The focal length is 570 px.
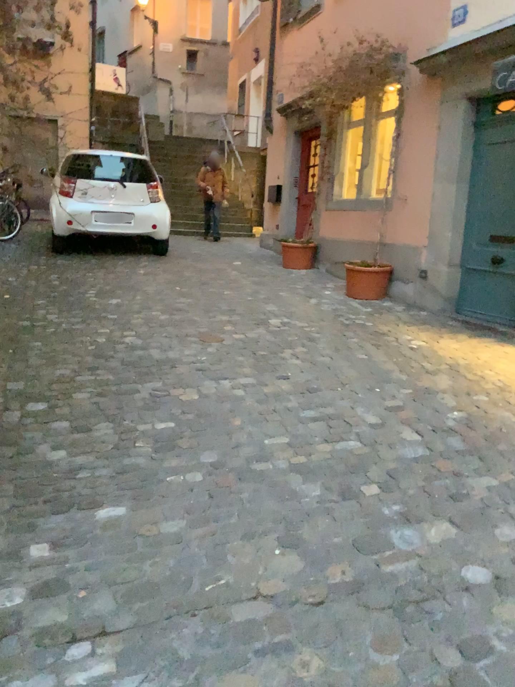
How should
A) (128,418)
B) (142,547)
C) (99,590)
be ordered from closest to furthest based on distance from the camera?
(99,590)
(142,547)
(128,418)

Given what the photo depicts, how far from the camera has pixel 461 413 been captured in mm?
3201

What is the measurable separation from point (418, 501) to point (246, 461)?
2.51ft

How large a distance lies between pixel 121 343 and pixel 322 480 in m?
2.21

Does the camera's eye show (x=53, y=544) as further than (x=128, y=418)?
No

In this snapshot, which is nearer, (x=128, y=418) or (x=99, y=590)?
(x=99, y=590)

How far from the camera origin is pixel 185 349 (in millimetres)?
4121

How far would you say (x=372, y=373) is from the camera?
3799 mm

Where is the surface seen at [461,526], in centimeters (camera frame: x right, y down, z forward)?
(78, 72, 216)

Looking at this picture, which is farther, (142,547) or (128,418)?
(128,418)

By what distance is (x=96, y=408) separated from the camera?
308 cm

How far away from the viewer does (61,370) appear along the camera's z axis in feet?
11.8

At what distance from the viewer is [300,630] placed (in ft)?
5.30

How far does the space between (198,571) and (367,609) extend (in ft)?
1.79

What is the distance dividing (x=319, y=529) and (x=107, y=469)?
965mm

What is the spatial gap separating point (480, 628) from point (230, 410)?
1.73m

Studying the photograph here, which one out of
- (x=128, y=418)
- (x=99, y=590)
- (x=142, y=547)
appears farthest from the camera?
(x=128, y=418)

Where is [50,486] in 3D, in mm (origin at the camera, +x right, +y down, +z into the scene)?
(-848, 618, 2340)

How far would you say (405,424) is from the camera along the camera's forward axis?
3.04 metres

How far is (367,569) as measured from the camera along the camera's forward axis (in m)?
1.89

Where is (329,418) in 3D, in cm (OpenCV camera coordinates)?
(40, 45, 308)

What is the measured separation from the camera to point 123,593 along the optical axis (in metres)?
1.74

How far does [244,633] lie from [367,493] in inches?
36.3
